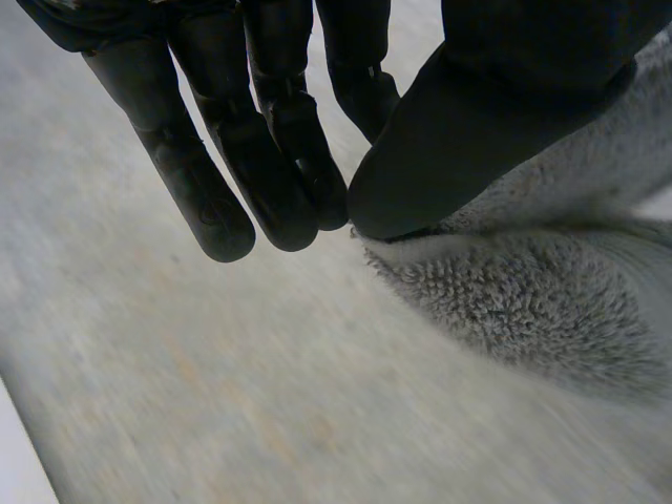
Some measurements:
[INFO] deeper of pixel (431, 374) and pixel (46, 91): pixel (46, 91)
[INFO] camera proximity pixel (30, 461) vs pixel (35, 100): pixel (30, 461)
[INFO] pixel (275, 439) range from camera (inches): 21.1
[INFO] pixel (567, 414) depth value (inches): 19.9
